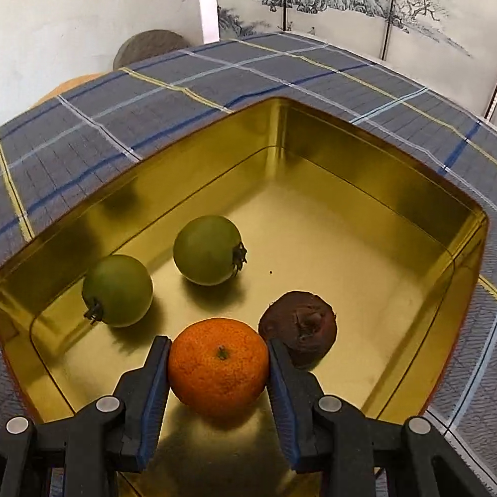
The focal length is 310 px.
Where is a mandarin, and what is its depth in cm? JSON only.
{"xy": [218, 366], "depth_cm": 9.6}
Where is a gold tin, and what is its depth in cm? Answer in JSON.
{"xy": [380, 187], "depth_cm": 19.1}
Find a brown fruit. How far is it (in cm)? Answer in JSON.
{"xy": [298, 329], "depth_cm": 13.1}
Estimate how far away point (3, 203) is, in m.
0.233
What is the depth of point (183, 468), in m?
0.118
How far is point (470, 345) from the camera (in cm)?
13.6
